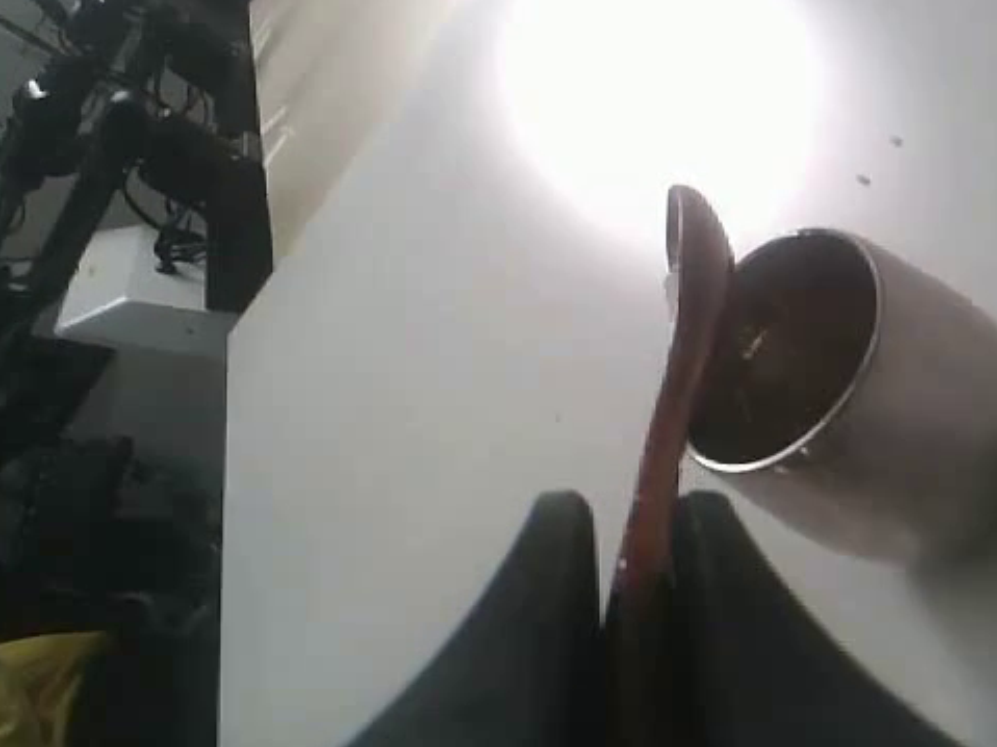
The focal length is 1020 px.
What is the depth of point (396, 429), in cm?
57.6
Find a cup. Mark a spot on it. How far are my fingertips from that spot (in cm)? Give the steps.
Where the fingertips would meet: at (599, 583), depth ≈ 12.0 cm
Cup: at (856, 388), depth ≈ 21.9 cm
Forward = object depth − fingertip depth = 21.9 − 12.0 = 9.9 cm
Right of the fingertips ≈ 5.4 cm
Down from the fingertips ≈ -1.5 cm
Straight-line distance = √(forward² + right² + down²) = √(9.9² + 5.4² + (-1.5)²) = 11.4 cm
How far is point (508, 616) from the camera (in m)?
0.090
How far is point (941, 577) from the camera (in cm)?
26.6
